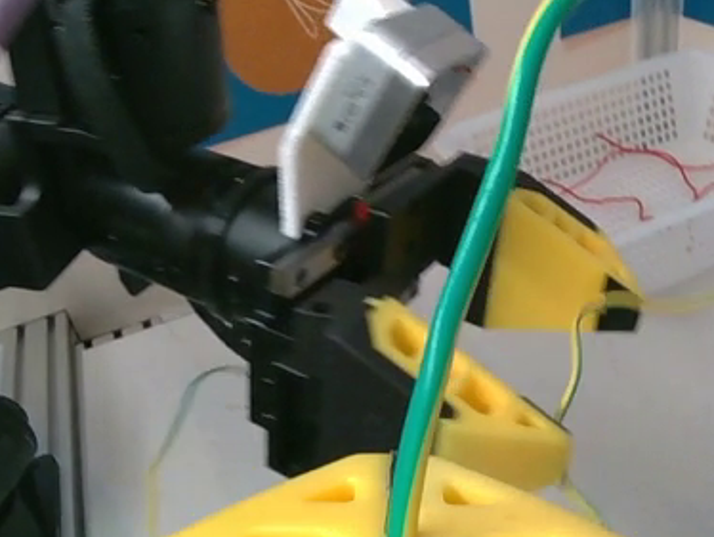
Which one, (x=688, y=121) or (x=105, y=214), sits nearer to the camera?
(x=105, y=214)

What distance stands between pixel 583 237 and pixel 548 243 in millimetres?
14

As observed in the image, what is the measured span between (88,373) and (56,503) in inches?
6.10

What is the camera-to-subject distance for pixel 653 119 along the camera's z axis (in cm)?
80.6

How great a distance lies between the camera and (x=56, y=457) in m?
0.609

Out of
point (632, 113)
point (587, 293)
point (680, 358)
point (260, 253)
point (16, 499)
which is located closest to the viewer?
point (260, 253)

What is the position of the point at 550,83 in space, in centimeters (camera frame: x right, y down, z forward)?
(22.5, -21.5, 85.2)

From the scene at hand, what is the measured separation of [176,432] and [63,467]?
0.088m

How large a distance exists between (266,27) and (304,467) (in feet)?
1.871

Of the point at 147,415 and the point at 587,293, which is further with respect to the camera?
the point at 147,415

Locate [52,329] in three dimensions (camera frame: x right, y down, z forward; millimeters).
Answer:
(-301, 60, 759)

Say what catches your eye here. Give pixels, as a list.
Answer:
- green-and-yellow cable (480,226)

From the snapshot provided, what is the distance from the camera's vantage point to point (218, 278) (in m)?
0.247

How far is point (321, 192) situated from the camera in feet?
0.750

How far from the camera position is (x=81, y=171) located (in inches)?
10.64

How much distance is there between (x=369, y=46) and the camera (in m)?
0.194

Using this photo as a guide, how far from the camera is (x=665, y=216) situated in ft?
1.802

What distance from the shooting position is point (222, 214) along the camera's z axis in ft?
0.805
